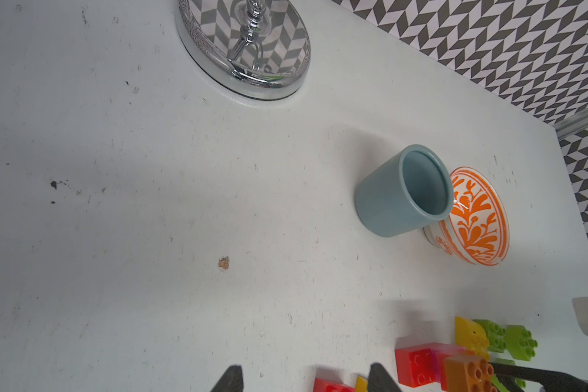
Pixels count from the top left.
Q: To make the centring error on the bowl located at (470, 234) worse, should the camera be rotated right or left?
A: left
Q: To slide the bowl located at (470, 234) to the horizontal centre of the photo, which way should it move, right or left?
A: left
Q: Should a hand pushing the orange-brown brick located at (468, 371) toward the gripper rest on its left side, camera's view?
A: no
Q: Which side edge, right or left, could the orange-brown brick located at (468, 371) reach with the shorter sideways trip?
A: right
